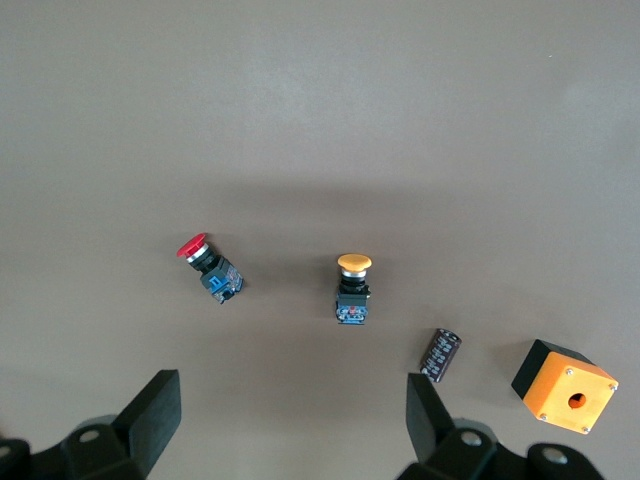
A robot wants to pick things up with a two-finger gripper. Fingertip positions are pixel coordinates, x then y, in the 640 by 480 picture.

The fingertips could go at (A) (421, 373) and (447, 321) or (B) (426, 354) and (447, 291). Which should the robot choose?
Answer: A

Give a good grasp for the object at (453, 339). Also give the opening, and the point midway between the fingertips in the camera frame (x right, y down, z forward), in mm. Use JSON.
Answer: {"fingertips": [[429, 379], [452, 320]], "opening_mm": 89, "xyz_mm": [152, 140, 496]}

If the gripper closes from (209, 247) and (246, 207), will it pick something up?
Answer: No

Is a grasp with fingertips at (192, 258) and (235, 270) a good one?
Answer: No

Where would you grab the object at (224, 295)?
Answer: [[197, 276], [231, 252]]

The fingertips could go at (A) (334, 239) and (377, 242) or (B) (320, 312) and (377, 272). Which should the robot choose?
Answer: B

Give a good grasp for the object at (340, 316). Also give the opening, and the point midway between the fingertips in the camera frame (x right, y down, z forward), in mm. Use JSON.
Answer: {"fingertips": [[328, 286], [376, 286]], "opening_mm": 58, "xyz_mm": [37, 55, 471]}

